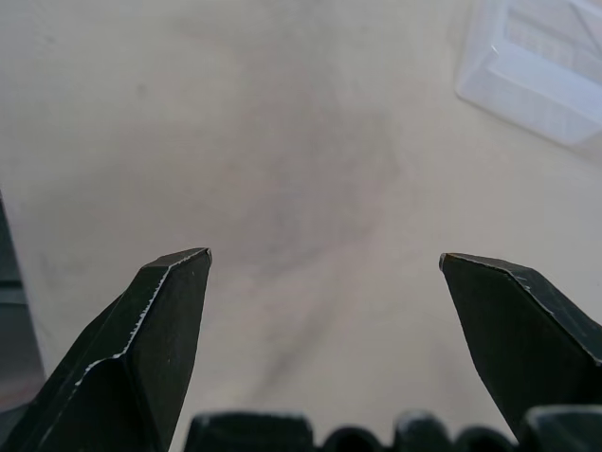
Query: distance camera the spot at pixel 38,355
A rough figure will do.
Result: Close to 14 cm.
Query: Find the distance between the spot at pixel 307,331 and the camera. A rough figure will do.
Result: 16 cm.
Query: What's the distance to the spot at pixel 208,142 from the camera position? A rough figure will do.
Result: Estimated at 18 cm.
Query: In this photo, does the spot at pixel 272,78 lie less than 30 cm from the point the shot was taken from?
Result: yes
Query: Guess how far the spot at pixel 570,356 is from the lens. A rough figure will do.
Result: The camera is 6 cm from the spot at pixel 570,356.
